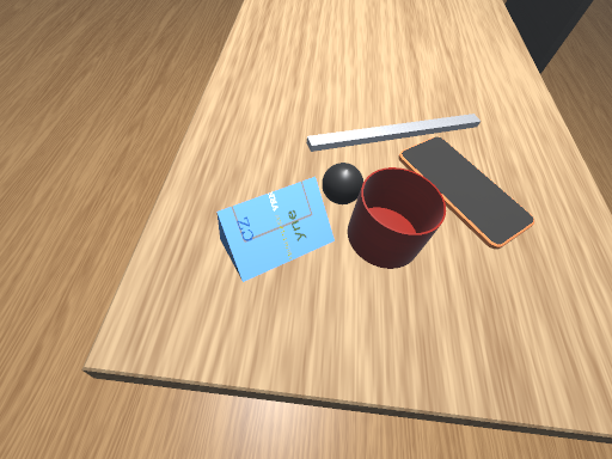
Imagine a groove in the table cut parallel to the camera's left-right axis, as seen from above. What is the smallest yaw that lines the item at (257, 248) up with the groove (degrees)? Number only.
31
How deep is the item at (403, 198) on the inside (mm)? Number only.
58
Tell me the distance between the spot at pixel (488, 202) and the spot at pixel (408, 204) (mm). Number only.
104
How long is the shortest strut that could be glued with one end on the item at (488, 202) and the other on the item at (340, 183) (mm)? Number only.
80
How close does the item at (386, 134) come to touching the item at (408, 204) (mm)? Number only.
93
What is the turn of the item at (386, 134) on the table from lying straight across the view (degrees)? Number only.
19
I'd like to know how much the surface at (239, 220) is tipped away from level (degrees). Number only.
41
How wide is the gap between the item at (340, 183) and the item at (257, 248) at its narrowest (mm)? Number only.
13
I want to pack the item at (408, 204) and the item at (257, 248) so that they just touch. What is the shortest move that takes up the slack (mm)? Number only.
14
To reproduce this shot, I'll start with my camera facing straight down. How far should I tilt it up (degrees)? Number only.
36
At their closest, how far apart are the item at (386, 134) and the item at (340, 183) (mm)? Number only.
52
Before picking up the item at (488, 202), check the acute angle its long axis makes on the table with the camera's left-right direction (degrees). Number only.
56
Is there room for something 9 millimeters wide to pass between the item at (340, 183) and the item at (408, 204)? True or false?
false
